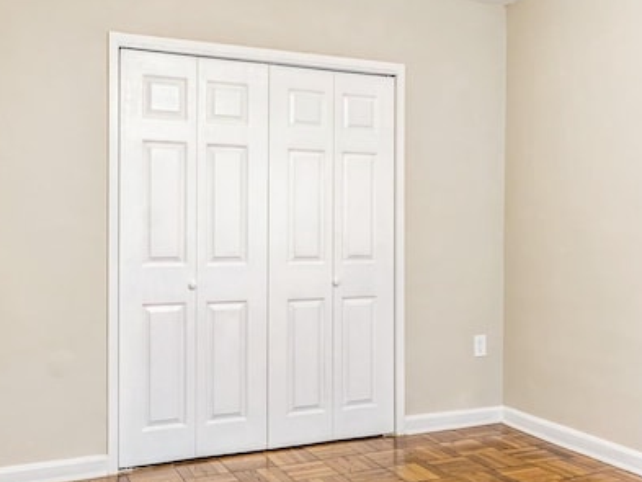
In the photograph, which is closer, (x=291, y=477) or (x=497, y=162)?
(x=291, y=477)

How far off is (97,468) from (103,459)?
44mm

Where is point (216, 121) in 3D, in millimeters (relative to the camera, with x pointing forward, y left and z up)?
(3603, 517, 589)

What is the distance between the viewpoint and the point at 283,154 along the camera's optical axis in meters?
3.77

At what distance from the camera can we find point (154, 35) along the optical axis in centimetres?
344

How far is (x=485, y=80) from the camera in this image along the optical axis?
432 cm

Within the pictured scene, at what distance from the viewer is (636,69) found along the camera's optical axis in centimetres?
350

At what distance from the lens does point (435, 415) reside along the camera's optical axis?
4201 millimetres

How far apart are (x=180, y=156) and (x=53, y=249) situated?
733mm

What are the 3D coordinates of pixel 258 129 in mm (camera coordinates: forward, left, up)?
(3710, 316, 564)

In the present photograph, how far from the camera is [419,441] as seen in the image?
398 centimetres

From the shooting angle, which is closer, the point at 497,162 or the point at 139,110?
the point at 139,110

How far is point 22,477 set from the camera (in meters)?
3.20

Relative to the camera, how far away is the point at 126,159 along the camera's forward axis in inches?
134

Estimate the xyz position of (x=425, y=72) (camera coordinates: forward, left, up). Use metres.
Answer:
(4.15, -0.59, 0.95)

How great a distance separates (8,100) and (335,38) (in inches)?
66.2

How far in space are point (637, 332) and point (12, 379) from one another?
2852mm

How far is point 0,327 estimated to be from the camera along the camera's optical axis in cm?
317

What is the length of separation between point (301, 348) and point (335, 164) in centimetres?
99

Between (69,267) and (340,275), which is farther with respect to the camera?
(340,275)

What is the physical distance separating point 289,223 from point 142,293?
2.74ft
